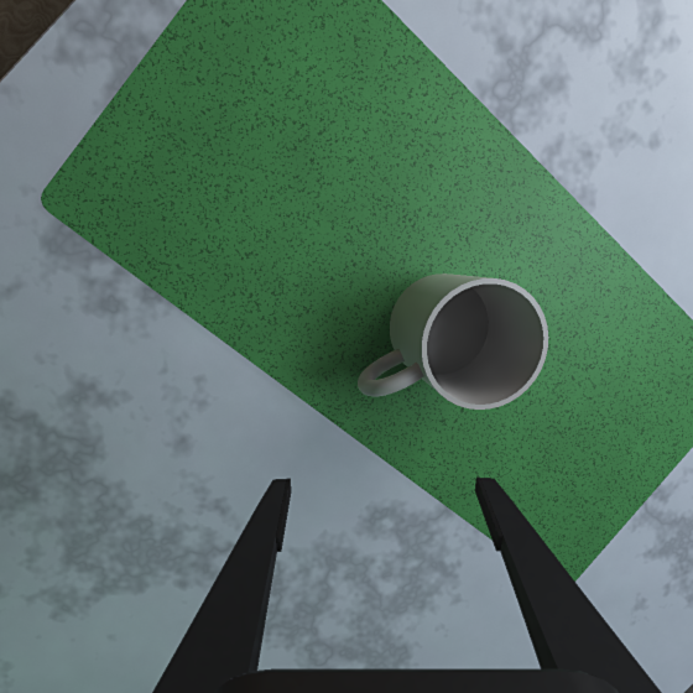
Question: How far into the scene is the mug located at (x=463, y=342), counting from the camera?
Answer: Roughly 0.347 m.

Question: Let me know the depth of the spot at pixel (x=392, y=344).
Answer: Roughly 0.340 m.

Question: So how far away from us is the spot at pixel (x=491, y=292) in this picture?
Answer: Roughly 0.313 m.

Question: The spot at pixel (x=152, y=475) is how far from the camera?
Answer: Roughly 0.337 m.

